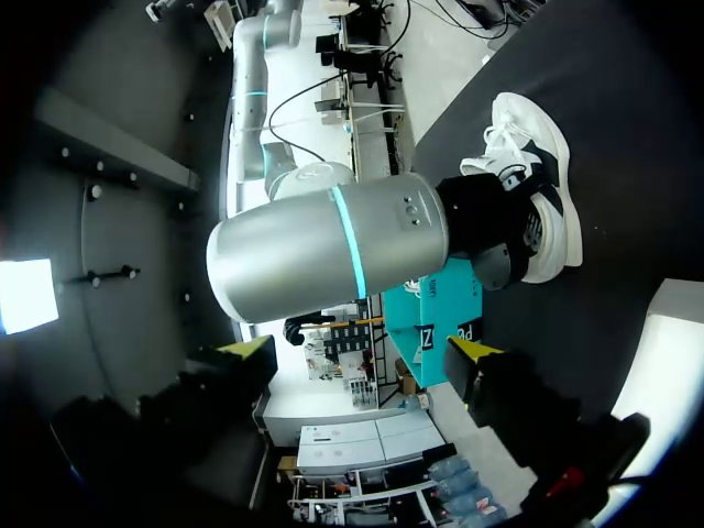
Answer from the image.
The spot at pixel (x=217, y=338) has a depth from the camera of 9.8 ft.
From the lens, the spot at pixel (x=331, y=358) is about 10.0 ft away.
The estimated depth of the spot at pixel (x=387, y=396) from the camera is 10.3 ft.
